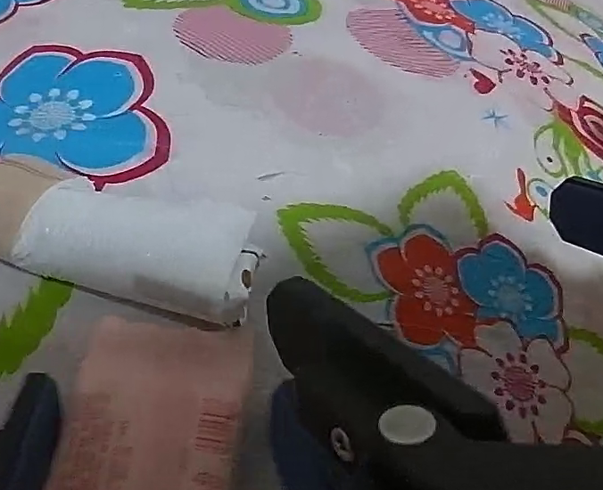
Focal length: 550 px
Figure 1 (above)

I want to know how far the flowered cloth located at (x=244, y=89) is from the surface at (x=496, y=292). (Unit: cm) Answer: 11.9 centimetres
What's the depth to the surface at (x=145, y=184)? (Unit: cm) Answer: 16.8 centimetres
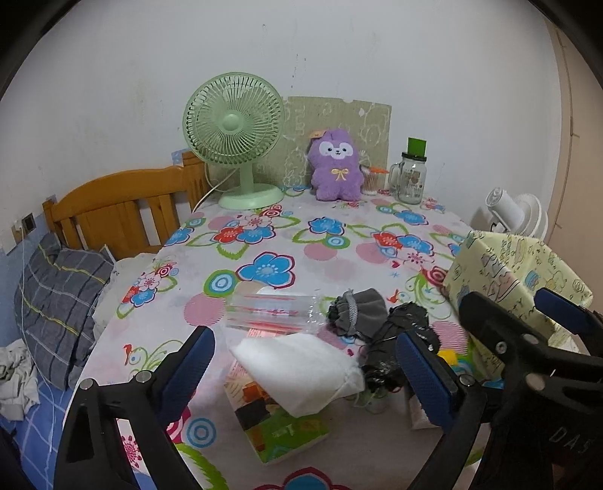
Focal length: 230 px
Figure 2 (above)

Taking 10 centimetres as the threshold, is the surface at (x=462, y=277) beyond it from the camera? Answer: yes
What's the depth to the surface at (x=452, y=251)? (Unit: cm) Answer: 38.0 centimetres
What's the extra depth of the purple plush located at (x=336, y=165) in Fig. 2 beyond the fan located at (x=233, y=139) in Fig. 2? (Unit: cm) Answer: 14.3 centimetres
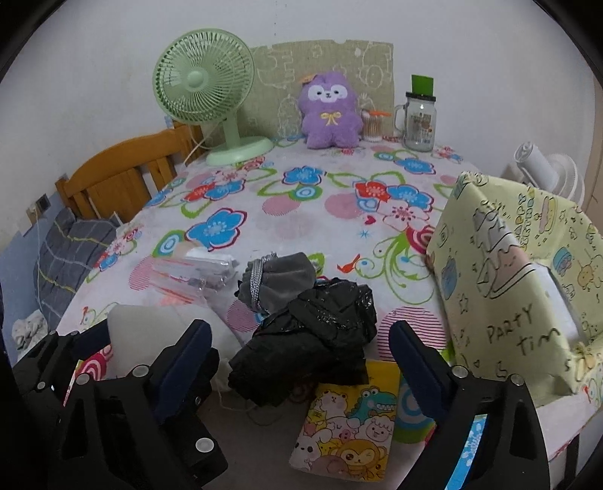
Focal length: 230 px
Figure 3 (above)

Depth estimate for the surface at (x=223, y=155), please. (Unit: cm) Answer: 47.8 centimetres
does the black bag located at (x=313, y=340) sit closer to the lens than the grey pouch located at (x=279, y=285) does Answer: yes
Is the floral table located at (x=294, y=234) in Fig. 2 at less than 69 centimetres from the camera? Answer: yes
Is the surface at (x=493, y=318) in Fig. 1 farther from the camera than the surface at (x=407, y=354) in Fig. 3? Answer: yes
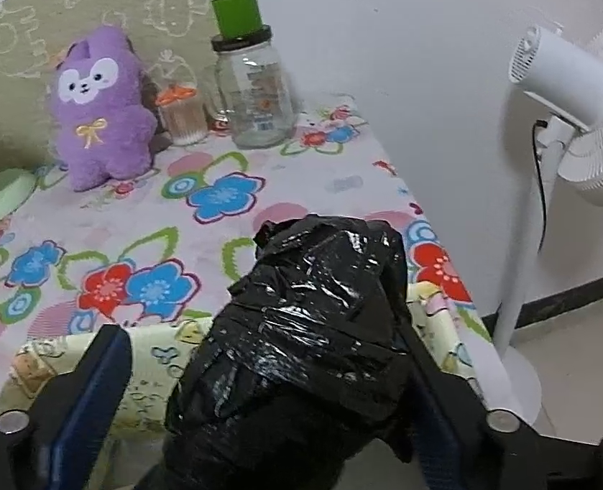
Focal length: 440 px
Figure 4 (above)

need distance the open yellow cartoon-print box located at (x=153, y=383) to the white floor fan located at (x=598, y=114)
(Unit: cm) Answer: 62.5 centimetres
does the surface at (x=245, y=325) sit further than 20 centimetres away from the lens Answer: no
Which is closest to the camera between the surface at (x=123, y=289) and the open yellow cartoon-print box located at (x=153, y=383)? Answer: the open yellow cartoon-print box located at (x=153, y=383)
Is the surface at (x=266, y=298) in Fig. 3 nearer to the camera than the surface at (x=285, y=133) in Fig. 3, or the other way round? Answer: the surface at (x=266, y=298) in Fig. 3
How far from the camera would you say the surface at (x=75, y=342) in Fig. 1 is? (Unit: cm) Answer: 12.9 centimetres
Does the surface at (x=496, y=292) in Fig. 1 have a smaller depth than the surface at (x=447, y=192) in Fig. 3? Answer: yes
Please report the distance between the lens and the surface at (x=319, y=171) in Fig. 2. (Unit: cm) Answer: 56.8 centimetres
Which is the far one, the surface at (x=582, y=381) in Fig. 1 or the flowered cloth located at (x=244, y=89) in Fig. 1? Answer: the flowered cloth located at (x=244, y=89) in Fig. 1
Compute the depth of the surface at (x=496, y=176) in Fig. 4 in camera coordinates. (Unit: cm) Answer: 77.5 centimetres
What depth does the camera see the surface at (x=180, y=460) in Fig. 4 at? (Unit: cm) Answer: 8.8 centimetres
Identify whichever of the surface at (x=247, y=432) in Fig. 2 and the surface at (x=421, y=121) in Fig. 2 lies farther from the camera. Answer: the surface at (x=421, y=121) in Fig. 2
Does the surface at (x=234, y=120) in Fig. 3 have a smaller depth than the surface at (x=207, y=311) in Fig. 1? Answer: no
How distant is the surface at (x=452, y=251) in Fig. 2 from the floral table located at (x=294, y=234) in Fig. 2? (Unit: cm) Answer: 30.7 centimetres
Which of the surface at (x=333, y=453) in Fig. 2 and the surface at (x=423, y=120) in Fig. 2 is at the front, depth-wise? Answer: the surface at (x=333, y=453) in Fig. 2
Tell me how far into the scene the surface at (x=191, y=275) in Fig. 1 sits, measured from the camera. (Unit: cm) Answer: 12.6 centimetres
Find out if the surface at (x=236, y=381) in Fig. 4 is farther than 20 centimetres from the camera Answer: no
